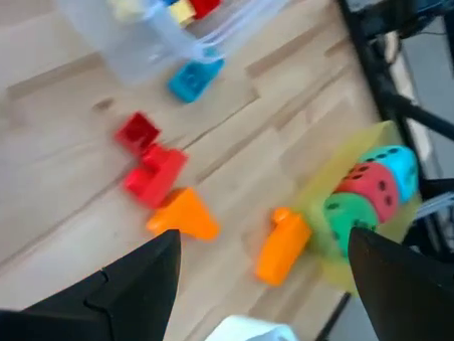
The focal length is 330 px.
Operator: Would pushing the green block at (350, 212) toward the gripper mean moving it rightward in the camera's view?
[A] yes
[B] no
Robot: B
Operator: Drawing a vertical divider line midway between the red block at (149, 181) and the green block at (350, 212), which side of it is the red block at (149, 181) on, left or right?
[A] left
[B] right
Robot: A
Operator: To crop the orange block at (287, 239) out of the photo while keeping the red block at (149, 181), which edge should you trim from: bottom or top?
[A] bottom
[B] top
Robot: A
Operator: Picture this frame reflected across its horizontal center line. On which side of the red block at (149, 181), right or left, does the orange block at (287, 239) land?
[A] right
[B] left
Robot: A
